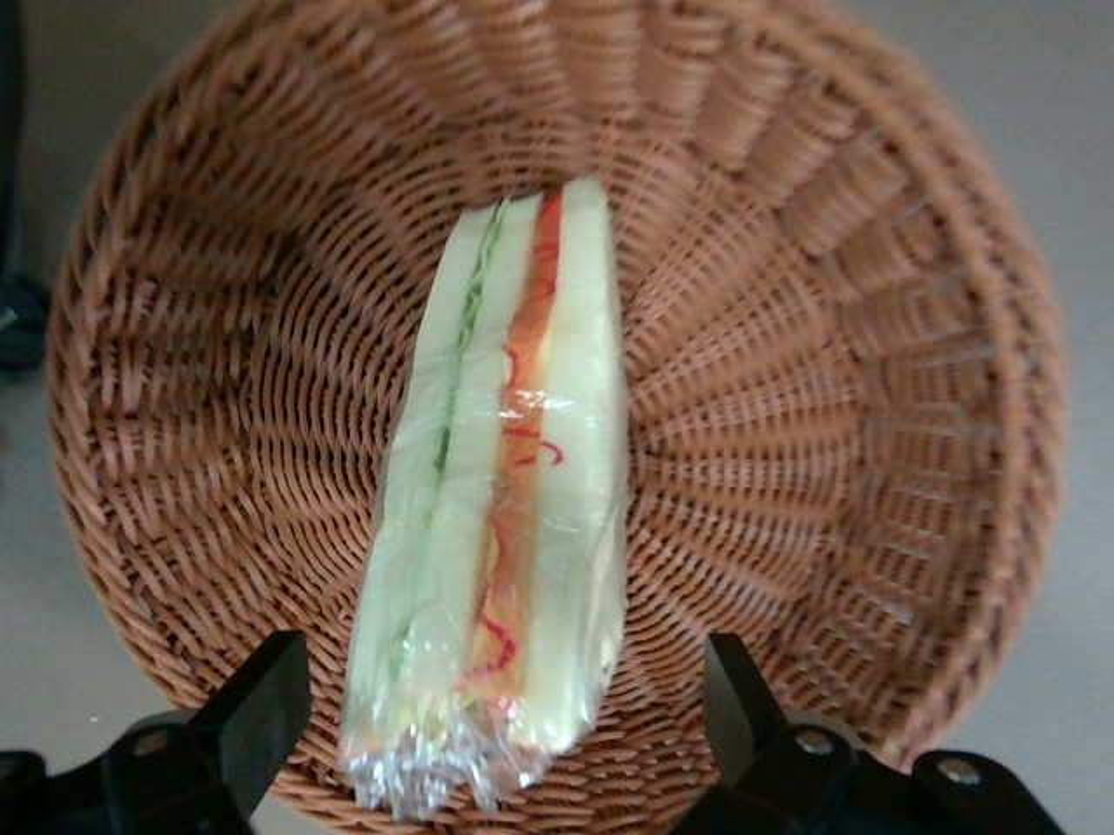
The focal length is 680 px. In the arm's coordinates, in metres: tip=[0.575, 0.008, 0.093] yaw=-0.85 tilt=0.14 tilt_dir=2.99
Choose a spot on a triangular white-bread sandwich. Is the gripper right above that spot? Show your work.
Triangular white-bread sandwich: at (507, 524)
Where the gripper would land: (511, 642)
Offset right in the image ≈ 0.002 m
Offset up in the image ≈ 0.034 m
Image right, in the arm's axes = (cos(yaw), sin(yaw)) = (cos(-0.85), sin(-0.85)) = (0.660, -0.751)
Image up, in the arm's axes = (-sin(yaw), cos(yaw)) = (0.751, 0.660)
Move = offset right × image right + offset up × image up = 0.002 × (0.660, -0.751) + 0.034 × (0.751, 0.660) = (0.027, 0.021) m
Goal = tip + move = (0.575, 0.008) + (0.027, 0.021) = (0.602, 0.029) m
Length of the move = √(0.027² + 0.021²) = 0.034 m
Lined up (within 0.02 m)? 0.034 ≥ 0.02, so no
